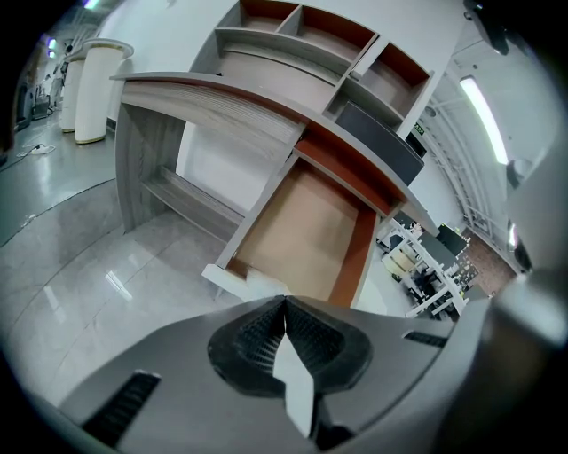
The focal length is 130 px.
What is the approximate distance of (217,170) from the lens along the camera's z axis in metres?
0.662

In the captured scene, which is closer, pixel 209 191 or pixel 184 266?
pixel 184 266

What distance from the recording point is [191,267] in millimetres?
627

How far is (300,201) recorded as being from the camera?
244 mm

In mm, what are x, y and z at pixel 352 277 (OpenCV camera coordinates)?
(113, 80, 194)

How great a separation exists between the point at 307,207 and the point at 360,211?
0.123 m

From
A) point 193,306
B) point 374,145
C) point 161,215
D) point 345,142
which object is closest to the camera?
point 345,142

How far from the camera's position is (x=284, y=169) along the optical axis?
0.617 ft

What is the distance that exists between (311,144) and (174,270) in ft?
2.620

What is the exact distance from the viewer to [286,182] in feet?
0.795

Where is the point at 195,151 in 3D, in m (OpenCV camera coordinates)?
(-0.500, -0.441, 0.625)

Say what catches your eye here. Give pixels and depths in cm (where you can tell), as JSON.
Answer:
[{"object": "desk", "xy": [214, 92]}, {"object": "floor", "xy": [62, 266]}, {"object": "drawer", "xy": [302, 230], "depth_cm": 23.5}]

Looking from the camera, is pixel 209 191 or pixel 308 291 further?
pixel 209 191

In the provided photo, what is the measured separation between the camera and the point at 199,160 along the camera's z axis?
2.132 ft

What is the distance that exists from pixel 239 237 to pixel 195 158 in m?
0.787

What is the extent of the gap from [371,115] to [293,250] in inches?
11.84

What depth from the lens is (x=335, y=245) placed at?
0.243m

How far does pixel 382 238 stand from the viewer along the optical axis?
9.675 ft
